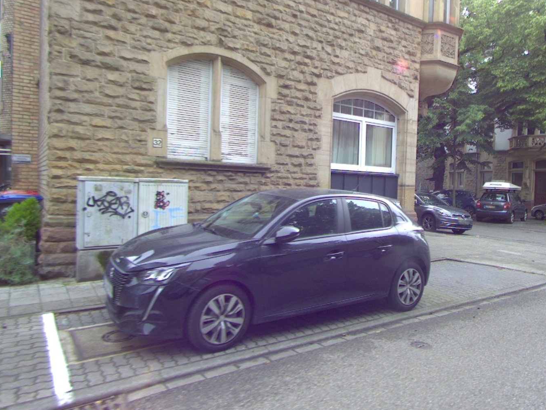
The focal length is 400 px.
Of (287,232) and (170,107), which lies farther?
(170,107)

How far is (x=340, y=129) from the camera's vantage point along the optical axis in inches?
371

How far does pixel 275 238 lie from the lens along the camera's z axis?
3.93 m

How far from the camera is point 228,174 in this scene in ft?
23.8

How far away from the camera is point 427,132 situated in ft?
67.9

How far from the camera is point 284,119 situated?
785 centimetres

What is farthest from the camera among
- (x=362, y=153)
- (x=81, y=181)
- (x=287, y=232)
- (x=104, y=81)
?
(x=362, y=153)

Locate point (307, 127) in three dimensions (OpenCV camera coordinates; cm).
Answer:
(70, -152, 811)

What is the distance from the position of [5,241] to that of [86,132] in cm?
176

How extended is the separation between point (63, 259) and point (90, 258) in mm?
437

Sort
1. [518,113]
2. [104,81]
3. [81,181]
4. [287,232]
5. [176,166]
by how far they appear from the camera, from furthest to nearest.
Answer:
[518,113] > [176,166] > [104,81] > [81,181] > [287,232]

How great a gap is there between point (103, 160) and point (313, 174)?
399cm

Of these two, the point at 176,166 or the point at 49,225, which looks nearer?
the point at 49,225

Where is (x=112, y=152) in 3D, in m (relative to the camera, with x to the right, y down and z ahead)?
(-2.43, -0.77, 6.24)

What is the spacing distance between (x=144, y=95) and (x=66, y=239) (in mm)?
2354

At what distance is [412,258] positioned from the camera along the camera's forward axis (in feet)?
16.8

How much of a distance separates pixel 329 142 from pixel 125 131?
182 inches

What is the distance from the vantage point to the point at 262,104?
7557mm

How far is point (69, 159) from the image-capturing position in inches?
234

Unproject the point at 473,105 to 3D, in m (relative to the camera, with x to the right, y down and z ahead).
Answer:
(9.48, -4.51, 18.21)

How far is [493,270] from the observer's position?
7182 millimetres

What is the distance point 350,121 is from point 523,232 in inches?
342

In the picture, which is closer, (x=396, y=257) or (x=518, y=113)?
(x=396, y=257)
